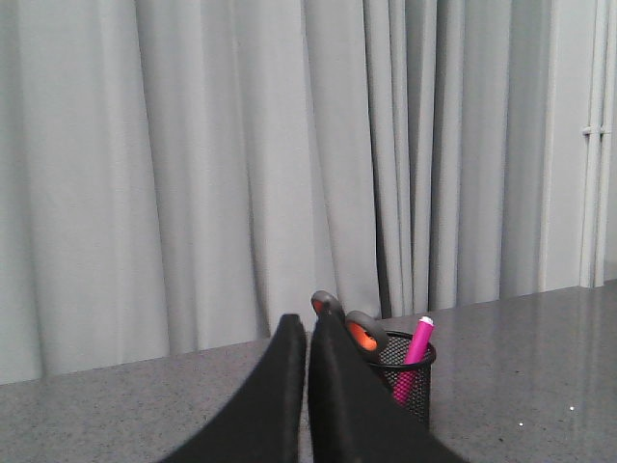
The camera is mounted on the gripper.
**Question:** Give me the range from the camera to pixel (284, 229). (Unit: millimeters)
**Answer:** Close to 746 mm.

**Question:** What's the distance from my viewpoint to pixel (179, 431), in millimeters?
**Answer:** 495 mm from the camera.

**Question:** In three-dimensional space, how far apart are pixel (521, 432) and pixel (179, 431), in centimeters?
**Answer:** They're about 35.3 cm apart.

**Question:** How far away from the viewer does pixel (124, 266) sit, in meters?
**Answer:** It's about 0.641 m away.

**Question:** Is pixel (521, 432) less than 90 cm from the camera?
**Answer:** yes

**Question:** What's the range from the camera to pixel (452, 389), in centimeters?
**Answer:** Roughly 58.9 cm from the viewpoint.

